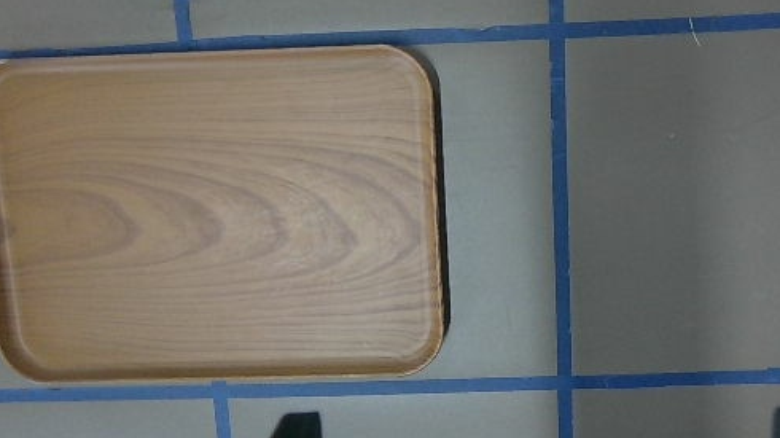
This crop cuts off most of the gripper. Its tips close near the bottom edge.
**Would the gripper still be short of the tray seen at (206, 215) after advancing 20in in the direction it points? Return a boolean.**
False

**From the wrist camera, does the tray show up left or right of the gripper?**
left

